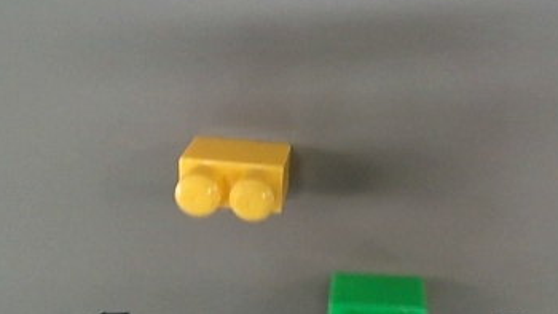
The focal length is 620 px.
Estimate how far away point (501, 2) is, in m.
0.368
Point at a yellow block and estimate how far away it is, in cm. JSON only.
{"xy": [239, 174], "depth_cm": 36.0}
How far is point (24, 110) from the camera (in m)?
0.392
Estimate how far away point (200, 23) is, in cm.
37.3
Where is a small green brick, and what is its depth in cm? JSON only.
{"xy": [377, 310], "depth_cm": 39.1}
